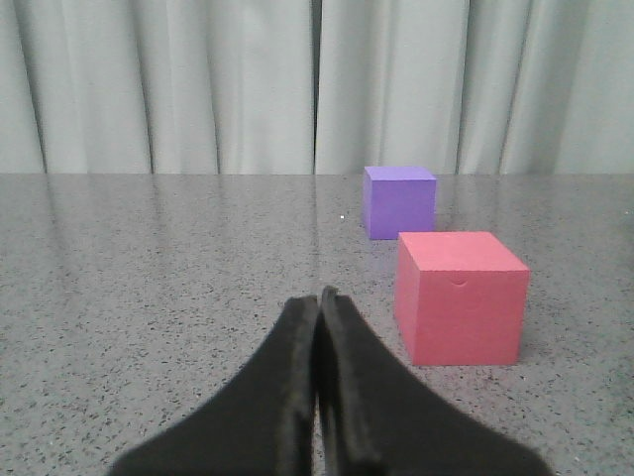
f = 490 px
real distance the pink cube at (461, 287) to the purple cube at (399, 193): 19.8 cm
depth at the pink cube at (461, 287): 27.1 cm
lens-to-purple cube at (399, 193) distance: 45.9 cm
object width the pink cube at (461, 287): 8.0 cm
